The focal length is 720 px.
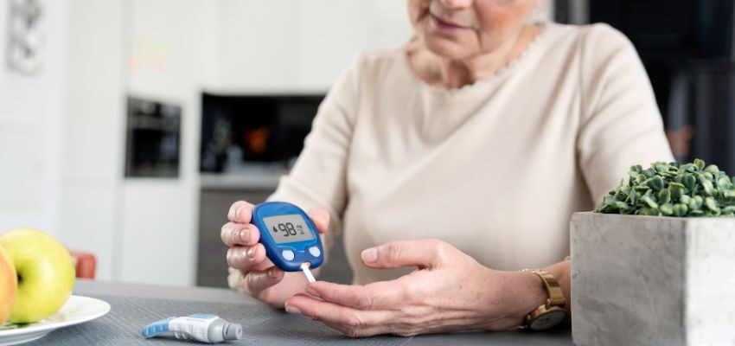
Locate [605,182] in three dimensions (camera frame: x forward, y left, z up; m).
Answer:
(1.05, -0.35, -0.01)

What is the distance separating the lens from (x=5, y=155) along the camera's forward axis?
9.21 ft

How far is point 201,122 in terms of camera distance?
429 centimetres

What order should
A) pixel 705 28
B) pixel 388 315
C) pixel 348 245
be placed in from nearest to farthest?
pixel 388 315
pixel 348 245
pixel 705 28

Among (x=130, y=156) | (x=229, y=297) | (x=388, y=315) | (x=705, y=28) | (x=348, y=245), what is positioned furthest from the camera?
(x=130, y=156)

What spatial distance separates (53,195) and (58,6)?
0.81 meters

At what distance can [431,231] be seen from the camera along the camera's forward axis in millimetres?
1170

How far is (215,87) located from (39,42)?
131 cm

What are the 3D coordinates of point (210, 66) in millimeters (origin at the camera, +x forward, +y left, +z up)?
(4137, 906, 617)

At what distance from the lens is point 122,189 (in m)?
3.51

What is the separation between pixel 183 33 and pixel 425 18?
3094 millimetres

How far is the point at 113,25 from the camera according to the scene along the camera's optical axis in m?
3.44

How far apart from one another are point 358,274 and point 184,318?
0.62m

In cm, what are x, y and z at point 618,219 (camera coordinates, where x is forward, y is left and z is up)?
(58, -20, -4)

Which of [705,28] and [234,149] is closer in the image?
[705,28]

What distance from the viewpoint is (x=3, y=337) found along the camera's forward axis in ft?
2.07

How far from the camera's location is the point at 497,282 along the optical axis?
79cm

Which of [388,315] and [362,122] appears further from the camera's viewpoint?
[362,122]

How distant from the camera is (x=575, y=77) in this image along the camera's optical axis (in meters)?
1.16

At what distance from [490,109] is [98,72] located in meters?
2.66

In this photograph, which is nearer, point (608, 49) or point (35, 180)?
point (608, 49)

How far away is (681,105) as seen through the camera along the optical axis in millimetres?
2496

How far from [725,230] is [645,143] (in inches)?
20.0
